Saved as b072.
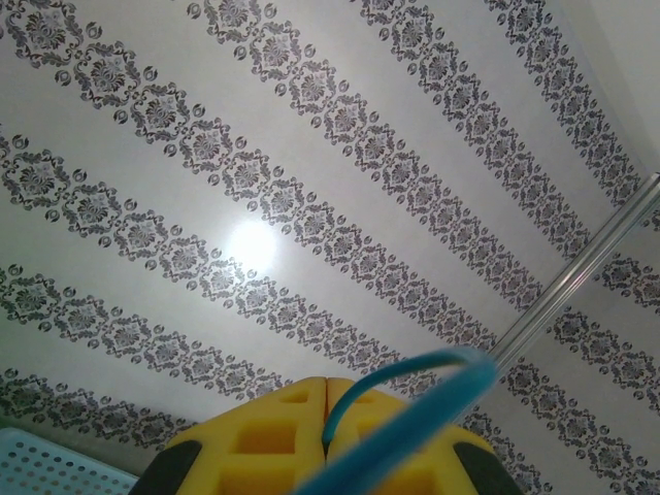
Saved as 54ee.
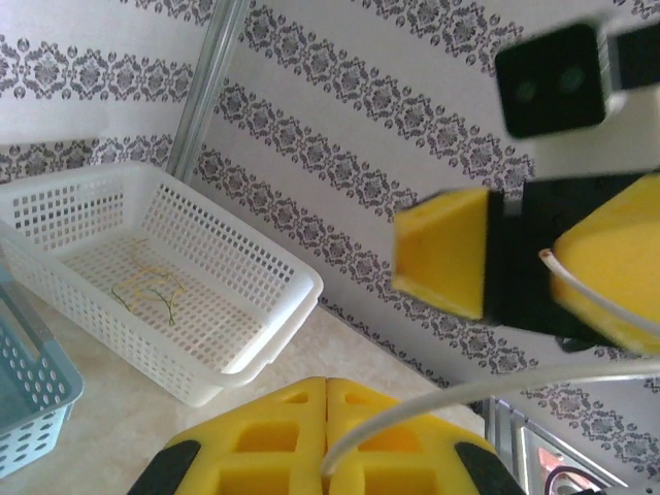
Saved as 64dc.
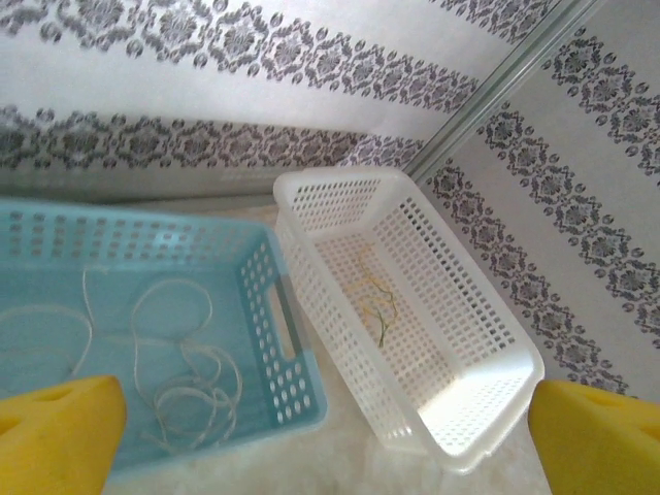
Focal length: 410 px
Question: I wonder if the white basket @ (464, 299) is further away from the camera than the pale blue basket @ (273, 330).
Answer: Yes

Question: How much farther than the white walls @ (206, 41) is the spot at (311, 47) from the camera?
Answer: ~6.6 cm

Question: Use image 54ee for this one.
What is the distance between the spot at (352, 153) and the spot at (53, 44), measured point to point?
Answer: ~43.3 cm

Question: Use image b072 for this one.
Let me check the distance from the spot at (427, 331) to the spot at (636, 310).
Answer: ~36.2 cm

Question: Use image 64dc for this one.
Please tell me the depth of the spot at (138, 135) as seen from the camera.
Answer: ~41.2 cm

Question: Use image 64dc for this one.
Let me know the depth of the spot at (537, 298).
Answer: ~67.4 cm

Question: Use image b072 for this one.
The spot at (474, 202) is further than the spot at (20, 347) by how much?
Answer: ~16.5 cm

